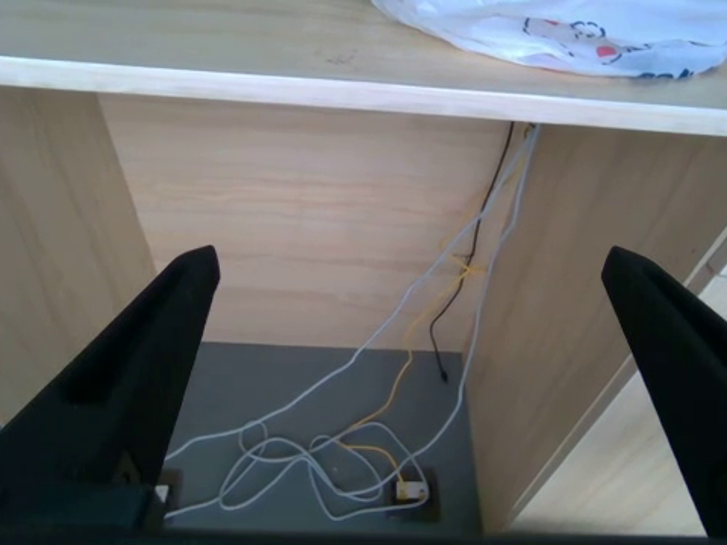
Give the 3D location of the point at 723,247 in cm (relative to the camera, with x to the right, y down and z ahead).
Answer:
(31.2, -2.1, 43.5)

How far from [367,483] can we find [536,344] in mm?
519

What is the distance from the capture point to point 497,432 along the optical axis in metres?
0.999

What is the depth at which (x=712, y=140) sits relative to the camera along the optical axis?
0.450m

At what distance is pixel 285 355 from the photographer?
130.0 cm

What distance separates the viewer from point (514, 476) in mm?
897

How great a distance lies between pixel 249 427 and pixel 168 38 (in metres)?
0.971

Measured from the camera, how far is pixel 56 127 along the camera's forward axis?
77.0cm

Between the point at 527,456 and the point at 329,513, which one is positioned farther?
the point at 329,513

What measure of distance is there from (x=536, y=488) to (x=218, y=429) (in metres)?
0.707

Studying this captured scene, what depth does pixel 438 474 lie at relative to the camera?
112.2 centimetres

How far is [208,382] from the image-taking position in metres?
1.244

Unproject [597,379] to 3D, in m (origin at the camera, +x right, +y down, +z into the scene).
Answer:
(0.293, 0.135, 0.628)

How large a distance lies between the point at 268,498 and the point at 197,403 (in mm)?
284

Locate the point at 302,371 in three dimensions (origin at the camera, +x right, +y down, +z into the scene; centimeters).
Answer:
(-14.8, 25.0, 127.1)

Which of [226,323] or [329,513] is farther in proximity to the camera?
[226,323]

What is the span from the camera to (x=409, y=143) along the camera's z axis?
906 mm

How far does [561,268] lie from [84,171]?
760mm

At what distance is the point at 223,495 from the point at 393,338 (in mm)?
520

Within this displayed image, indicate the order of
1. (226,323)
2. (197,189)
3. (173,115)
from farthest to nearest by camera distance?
1. (226,323)
2. (197,189)
3. (173,115)

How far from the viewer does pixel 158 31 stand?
36.7 cm

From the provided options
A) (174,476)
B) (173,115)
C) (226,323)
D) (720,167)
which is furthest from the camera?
(226,323)
